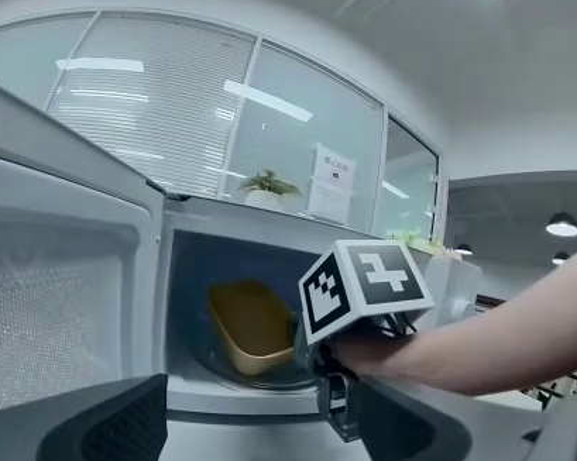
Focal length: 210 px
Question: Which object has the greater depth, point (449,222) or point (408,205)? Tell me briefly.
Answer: Point (449,222) lies farther out.

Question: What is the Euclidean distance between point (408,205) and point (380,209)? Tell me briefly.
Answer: About 1.8 feet.

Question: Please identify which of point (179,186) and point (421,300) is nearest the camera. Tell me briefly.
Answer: Point (421,300) is in front.

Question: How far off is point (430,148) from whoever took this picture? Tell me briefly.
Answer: 6.7 feet.

